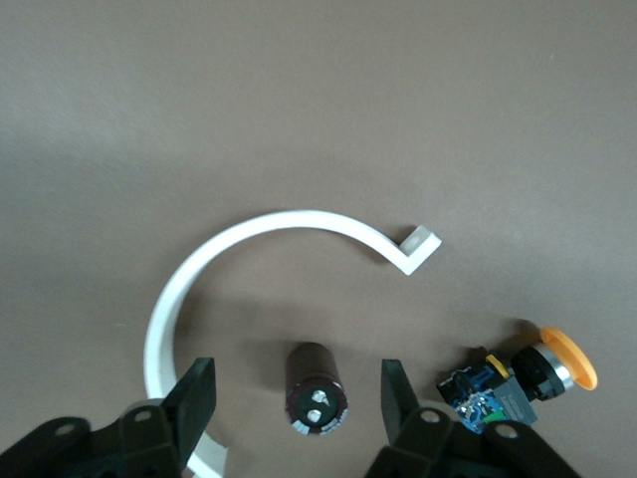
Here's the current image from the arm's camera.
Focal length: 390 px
Find the distance between the capacitor @ <316, 389> and the camera. -> 7 in
Find the distance between the spot at pixel <0, 273> and the camera. -> 8 in
Find the distance between the white curved clip @ <253, 234> and the camera. -> 8 in
Find the distance between the spot at pixel <82, 256> and the camera. -> 8 in
Find the distance between the spot at pixel <504, 304> and the camera. -> 9 in
Find the distance between the spot at pixel <350, 162> and the camera. -> 8 in
So how far away from us is the spot at pixel <552, 385> in this picture? -> 8 in
